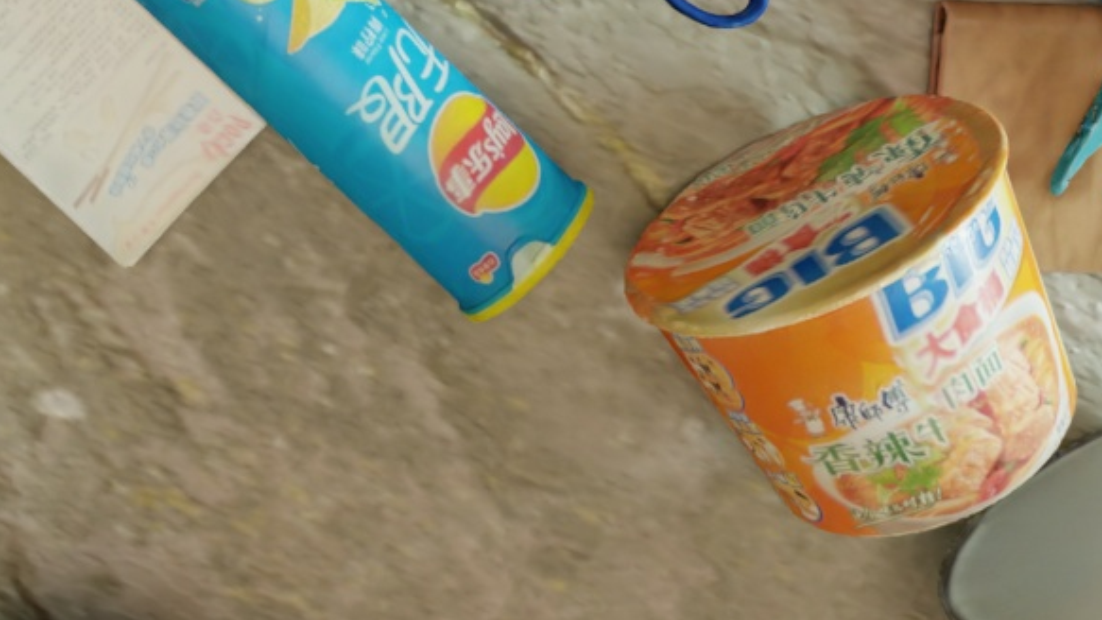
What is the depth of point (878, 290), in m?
0.604
